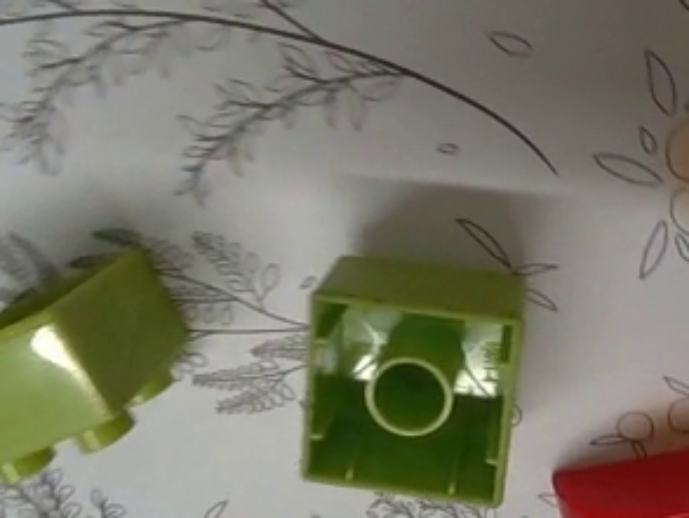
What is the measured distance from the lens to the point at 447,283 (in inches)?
5.71

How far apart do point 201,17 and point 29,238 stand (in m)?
0.052

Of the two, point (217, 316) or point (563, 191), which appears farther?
point (217, 316)

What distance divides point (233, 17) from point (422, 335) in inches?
2.35

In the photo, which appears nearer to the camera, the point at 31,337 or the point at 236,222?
the point at 31,337

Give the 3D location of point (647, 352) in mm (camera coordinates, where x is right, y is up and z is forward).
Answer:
(52, -16, 152)

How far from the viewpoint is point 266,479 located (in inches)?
6.93

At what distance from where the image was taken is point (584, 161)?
0.476 feet

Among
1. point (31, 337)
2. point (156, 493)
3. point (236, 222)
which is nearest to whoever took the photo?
point (31, 337)

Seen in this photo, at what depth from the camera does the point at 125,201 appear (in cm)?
16.5

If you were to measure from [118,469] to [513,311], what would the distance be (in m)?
0.090

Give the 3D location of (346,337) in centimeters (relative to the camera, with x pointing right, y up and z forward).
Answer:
(0.1, -1.3, 15.6)

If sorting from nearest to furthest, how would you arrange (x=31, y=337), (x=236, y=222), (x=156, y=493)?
(x=31, y=337)
(x=236, y=222)
(x=156, y=493)

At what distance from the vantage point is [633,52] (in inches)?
5.44

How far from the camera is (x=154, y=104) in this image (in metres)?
0.158

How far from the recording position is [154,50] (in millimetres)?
155

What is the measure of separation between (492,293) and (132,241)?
2.60 inches

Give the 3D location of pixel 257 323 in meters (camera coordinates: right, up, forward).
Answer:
(-0.015, -0.011, 0.167)

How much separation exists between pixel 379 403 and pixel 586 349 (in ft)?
0.126

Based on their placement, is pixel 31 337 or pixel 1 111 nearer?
pixel 31 337

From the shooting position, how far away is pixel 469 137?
14.8cm

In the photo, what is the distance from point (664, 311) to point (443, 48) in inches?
2.25

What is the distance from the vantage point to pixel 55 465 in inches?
7.29
